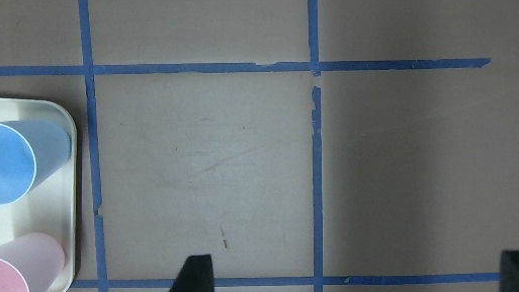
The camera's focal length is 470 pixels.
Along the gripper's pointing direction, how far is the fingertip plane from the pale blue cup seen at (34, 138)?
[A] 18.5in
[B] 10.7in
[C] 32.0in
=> B
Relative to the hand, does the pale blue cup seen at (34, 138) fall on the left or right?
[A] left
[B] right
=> A
